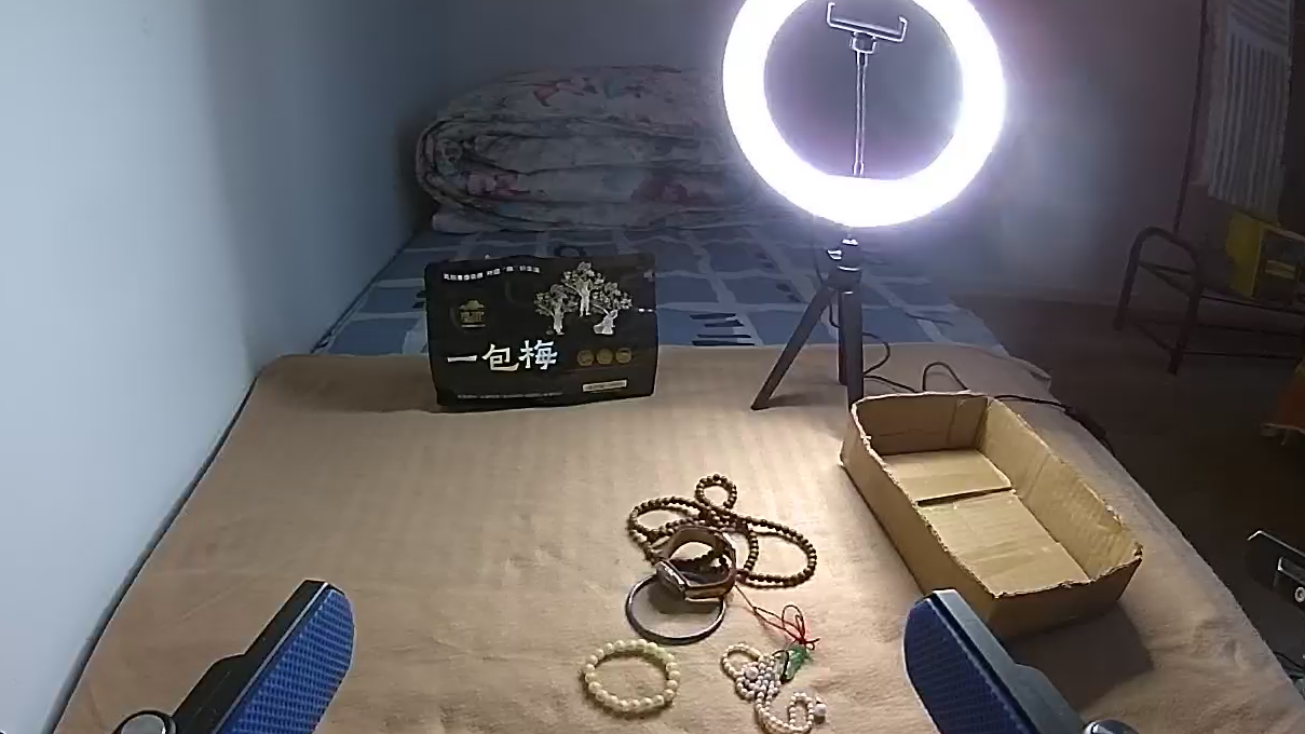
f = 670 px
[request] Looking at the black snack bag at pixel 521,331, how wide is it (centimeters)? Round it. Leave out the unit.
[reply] 15
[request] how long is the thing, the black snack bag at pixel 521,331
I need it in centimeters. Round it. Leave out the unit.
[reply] 23
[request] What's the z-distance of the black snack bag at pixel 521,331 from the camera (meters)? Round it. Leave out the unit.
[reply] 0.66
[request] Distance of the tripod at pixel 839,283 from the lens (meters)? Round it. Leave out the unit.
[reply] 0.61
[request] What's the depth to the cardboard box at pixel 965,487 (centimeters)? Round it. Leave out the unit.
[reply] 55
